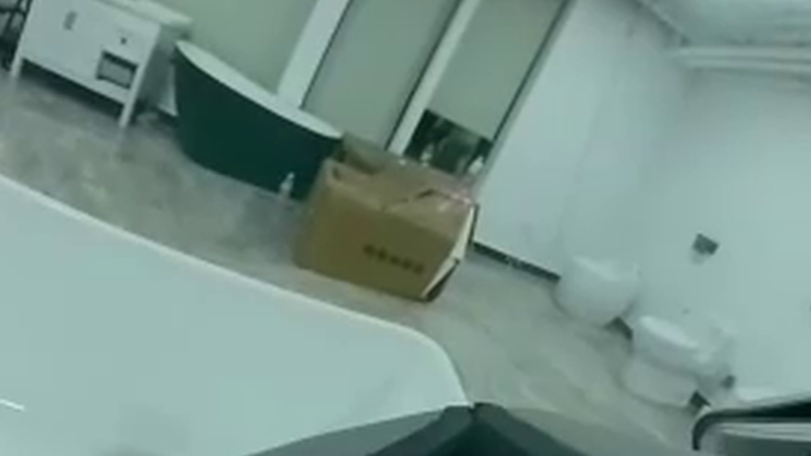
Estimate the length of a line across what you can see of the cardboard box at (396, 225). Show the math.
Physical size ≈ 83.3 cm
Endpoints: (313, 198), (467, 249)
Size in the image = sqrt((467 - 313)^2 + (249 - 198)^2) = 162 px
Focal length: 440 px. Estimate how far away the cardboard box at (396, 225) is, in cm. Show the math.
Depth = focal length * physical size / size in the image = 440 * 83.3 / 162 = 226.2 cm
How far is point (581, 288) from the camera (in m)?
3.544
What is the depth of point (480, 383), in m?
1.952
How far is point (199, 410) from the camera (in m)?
0.782
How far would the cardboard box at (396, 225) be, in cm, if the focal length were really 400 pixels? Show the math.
Depth = focal length * physical size / size in the image = 400 * 83.3 / 162 = 205.7 cm
